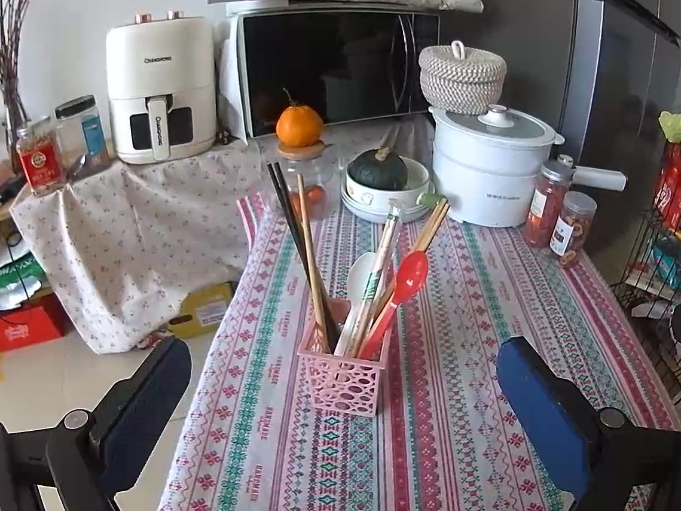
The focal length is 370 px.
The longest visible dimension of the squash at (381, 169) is 105 mm.
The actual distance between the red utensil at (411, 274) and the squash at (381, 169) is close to 337 mm.
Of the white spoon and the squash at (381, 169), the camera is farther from the squash.
